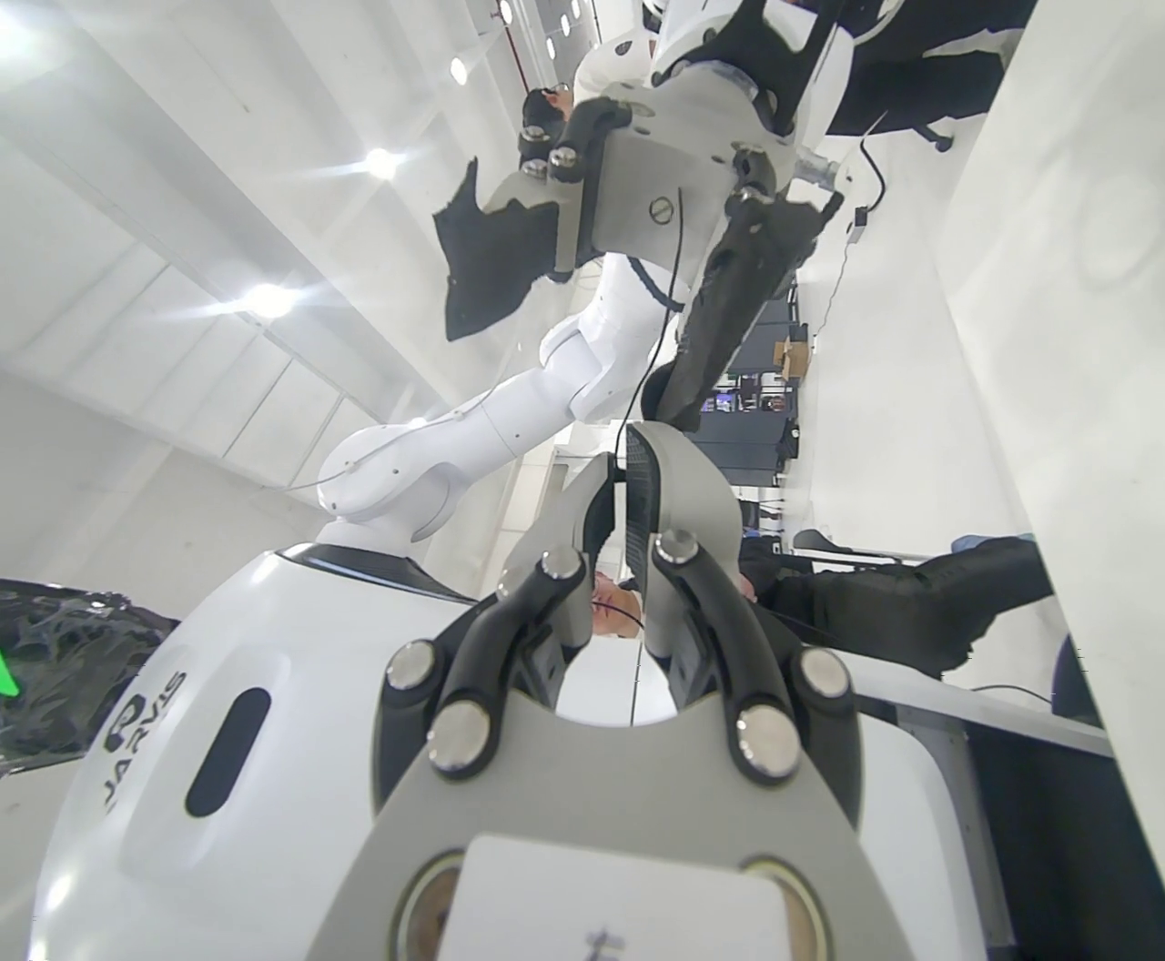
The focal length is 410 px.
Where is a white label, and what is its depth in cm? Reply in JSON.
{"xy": [528, 899], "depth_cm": 4.7}
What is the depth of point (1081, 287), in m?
0.187
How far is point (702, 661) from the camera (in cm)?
7.5
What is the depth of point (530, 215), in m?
0.125
